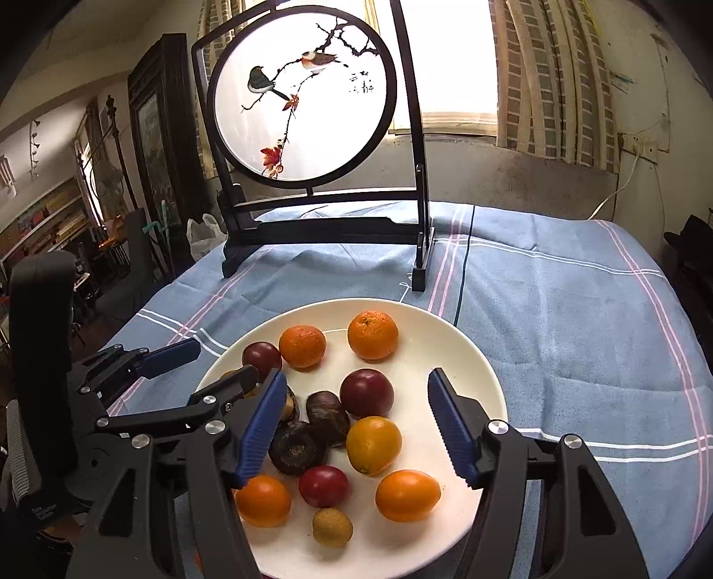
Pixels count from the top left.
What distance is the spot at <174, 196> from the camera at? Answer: ~48.6 in.
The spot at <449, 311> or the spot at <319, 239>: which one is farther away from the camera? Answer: The spot at <319, 239>.
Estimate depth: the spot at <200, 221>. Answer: ~53.5 in.
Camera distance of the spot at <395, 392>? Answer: ~8.8 in.
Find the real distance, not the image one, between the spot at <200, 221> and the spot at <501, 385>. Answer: ~64.8 in.
